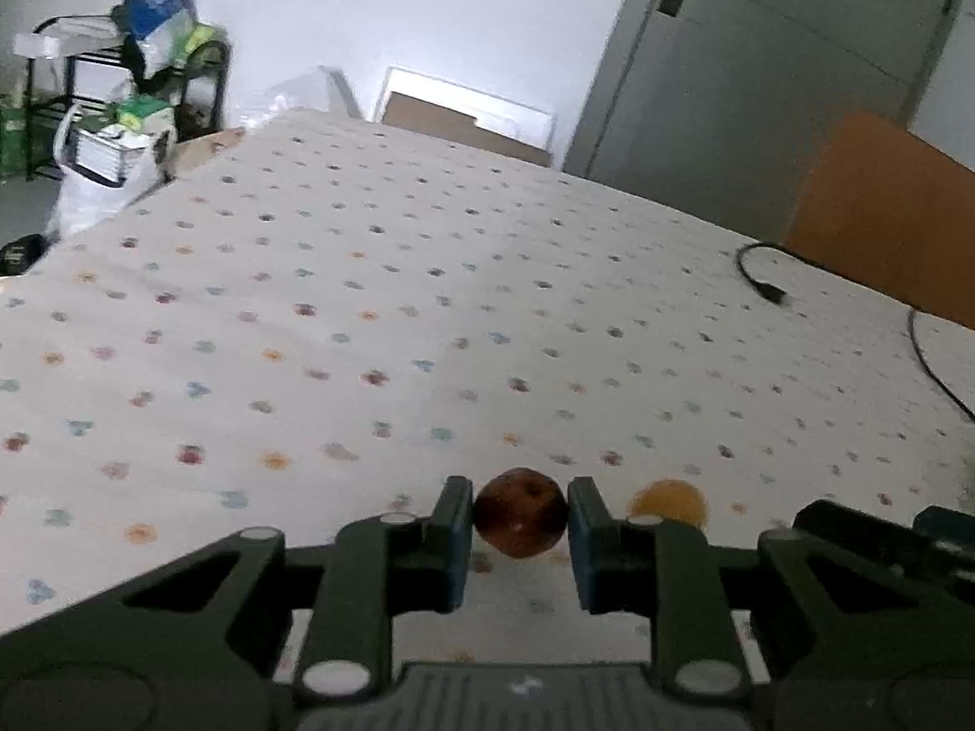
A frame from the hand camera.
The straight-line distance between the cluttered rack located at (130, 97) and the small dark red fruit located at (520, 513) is 1675mm.
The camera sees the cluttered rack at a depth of 1298mm.
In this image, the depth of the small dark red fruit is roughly 141mm.
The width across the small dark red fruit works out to 21mm.
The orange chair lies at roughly 689mm from the camera.
